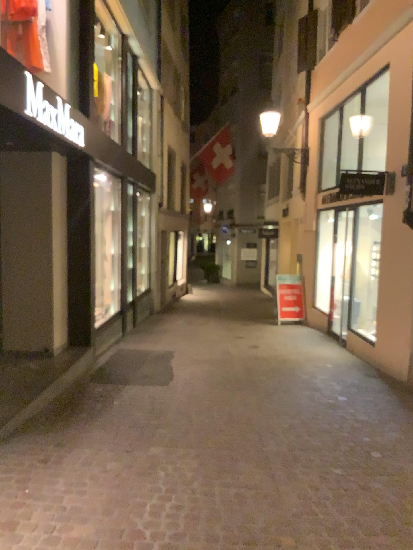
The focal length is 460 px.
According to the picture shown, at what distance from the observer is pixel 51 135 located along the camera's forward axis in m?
4.79

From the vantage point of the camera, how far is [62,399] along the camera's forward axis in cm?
472

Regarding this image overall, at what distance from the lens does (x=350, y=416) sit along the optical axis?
14.9 ft

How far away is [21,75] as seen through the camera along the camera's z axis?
377 centimetres

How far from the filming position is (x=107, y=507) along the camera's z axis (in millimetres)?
2836

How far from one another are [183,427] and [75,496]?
1.40m

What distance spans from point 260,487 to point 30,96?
3720 mm

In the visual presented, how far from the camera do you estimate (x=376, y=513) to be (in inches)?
113

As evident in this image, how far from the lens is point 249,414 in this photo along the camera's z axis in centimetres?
458

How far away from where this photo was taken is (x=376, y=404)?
16.2 ft

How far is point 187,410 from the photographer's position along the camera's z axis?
4.65m

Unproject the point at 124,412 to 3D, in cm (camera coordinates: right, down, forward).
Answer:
(-78, 139, 450)

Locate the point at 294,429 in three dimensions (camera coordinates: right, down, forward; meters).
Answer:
(0.81, 1.46, 4.21)

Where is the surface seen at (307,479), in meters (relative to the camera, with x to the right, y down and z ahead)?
(0.72, 1.50, 3.30)

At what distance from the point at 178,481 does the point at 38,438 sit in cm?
130
